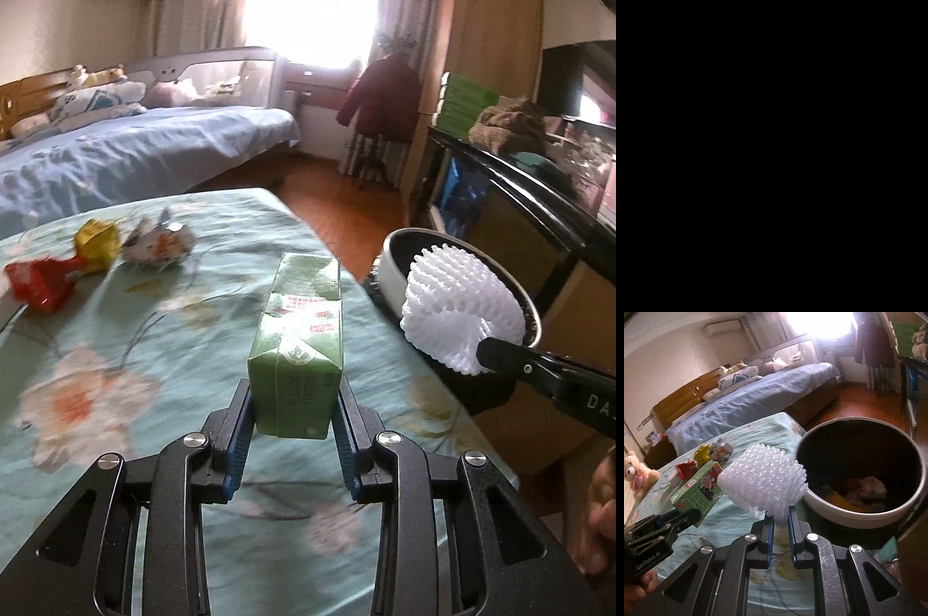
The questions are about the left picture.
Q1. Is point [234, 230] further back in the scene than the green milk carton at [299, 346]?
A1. Yep.

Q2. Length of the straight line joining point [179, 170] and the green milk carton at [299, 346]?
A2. About 83 cm.

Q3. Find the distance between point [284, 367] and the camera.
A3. About 9 cm.

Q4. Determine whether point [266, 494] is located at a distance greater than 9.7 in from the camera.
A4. Nope.

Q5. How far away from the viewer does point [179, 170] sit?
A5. About 72 cm.

